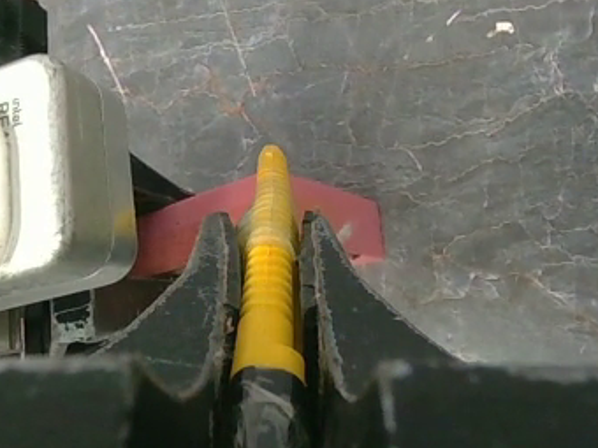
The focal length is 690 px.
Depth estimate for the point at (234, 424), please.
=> 8.2 centimetres from the camera.
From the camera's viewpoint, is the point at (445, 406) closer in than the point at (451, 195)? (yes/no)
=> yes
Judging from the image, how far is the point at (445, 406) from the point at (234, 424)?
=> Estimated: 4.8 centimetres.
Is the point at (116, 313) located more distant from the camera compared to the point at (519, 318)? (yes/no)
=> no
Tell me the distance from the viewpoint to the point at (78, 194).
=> Maybe 12.0 centimetres.
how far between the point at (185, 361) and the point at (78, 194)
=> roughly 5.1 centimetres
